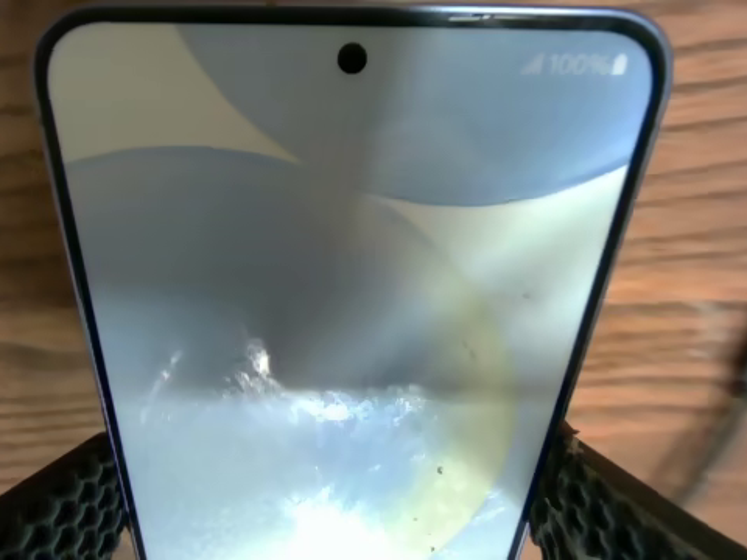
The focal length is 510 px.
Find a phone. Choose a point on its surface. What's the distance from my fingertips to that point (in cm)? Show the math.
Where the fingertips would meet: at (305, 459), depth ≈ 9.5 cm
Phone: at (346, 171), depth ≈ 6.4 cm
Forward = object depth − fingertip depth = 6.4 − 9.5 = -3.1 cm
Right of the fingertips ≈ 0.5 cm
Down from the fingertips ≈ -4.7 cm
Distance = √(forward² + right² + down²) = √((-3.1)² + 0.5² + (-4.7)²) = 5.7 cm
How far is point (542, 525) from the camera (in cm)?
8.9
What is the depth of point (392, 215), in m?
0.067
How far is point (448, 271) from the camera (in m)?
0.070
